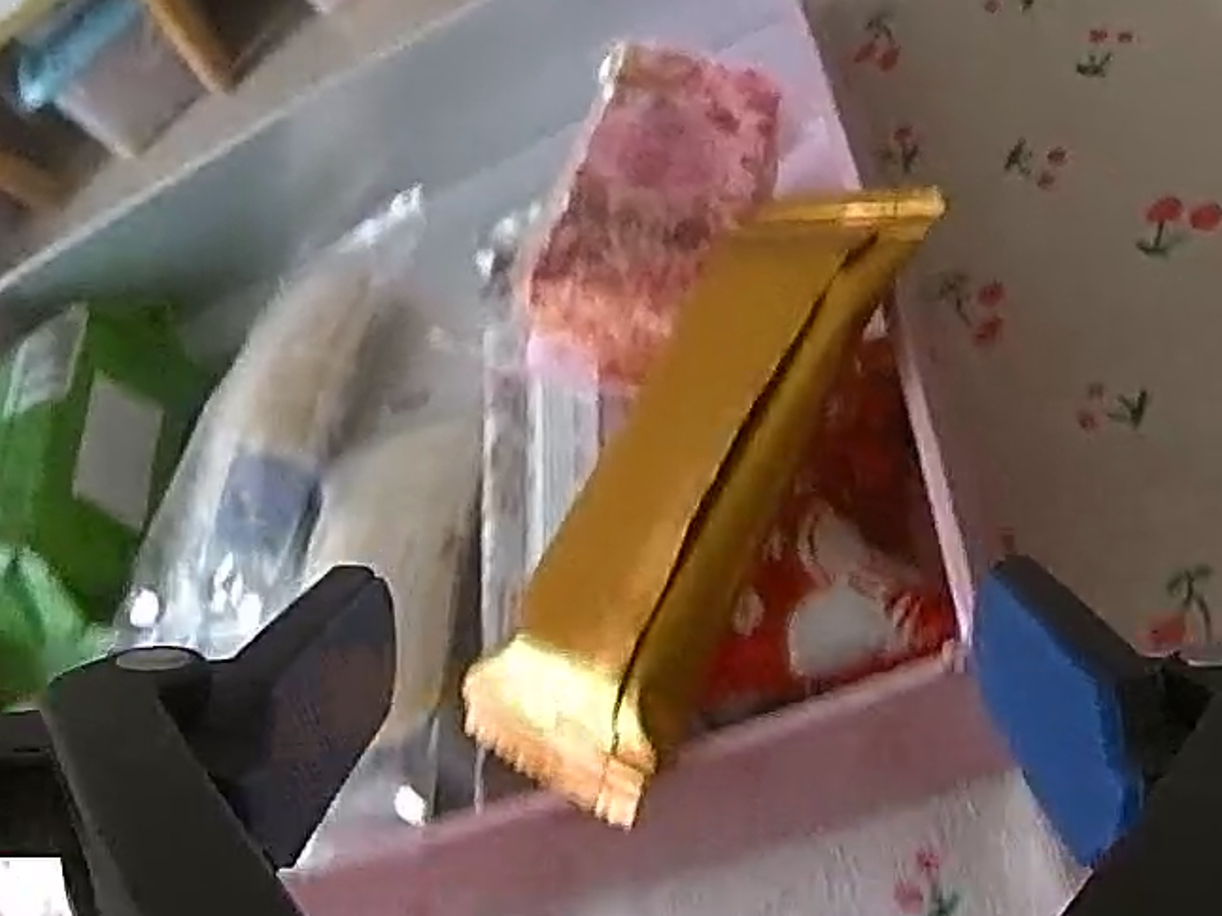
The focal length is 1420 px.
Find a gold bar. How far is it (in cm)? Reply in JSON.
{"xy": [722, 482], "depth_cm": 19.8}
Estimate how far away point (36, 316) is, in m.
0.37
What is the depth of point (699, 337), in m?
0.22
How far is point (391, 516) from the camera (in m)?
0.26
